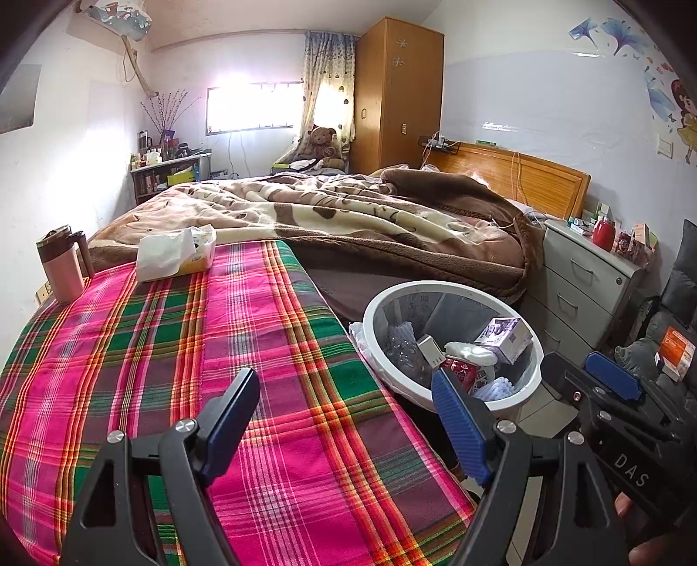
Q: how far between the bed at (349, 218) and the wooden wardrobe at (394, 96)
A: 165 cm.
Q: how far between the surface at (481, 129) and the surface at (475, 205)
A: 99 cm.
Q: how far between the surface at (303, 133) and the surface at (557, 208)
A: 222 cm.
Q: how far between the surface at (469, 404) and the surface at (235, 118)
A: 290 cm.
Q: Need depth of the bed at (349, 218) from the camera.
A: 76 cm.
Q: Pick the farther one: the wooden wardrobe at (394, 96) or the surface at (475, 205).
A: The wooden wardrobe at (394, 96).
